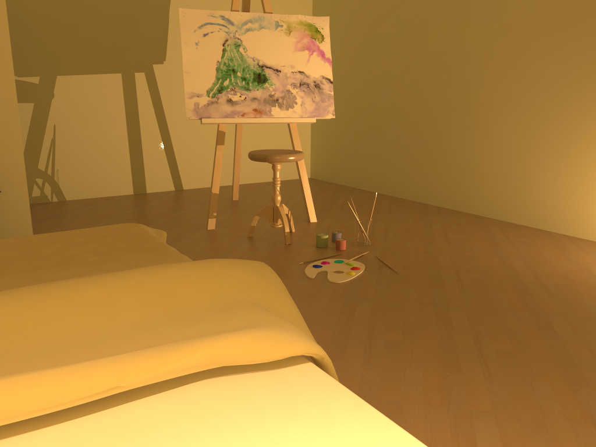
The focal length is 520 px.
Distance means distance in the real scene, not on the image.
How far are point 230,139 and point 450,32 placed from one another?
2.31 meters

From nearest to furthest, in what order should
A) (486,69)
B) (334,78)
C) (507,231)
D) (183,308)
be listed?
(183,308) → (507,231) → (486,69) → (334,78)

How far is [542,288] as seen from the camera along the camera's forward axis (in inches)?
96.5

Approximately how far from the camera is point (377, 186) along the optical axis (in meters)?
4.94

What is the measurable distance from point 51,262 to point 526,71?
3284mm

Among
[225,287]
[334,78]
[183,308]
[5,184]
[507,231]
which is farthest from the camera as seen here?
[334,78]

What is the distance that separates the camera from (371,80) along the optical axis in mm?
4827

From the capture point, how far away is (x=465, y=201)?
4.09 metres

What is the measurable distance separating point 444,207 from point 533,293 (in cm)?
195

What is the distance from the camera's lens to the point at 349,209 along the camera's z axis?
4201 millimetres

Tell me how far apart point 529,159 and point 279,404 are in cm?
329

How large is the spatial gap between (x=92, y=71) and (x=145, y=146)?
77 cm

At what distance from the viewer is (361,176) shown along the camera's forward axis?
5.12 metres

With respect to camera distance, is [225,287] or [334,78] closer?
[225,287]

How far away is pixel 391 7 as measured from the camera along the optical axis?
4493 millimetres

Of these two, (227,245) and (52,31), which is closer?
(227,245)

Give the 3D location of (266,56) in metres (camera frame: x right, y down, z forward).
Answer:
(-0.22, -1.14, 3.54)

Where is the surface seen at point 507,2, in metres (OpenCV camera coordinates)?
(1.45, -1.54, 3.59)

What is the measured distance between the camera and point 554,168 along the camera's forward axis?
11.3 feet

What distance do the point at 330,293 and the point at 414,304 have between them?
0.38m

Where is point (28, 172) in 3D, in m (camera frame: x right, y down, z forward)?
(-2.23, -0.42, 4.27)

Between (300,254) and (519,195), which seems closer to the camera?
(300,254)

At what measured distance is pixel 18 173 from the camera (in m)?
2.99
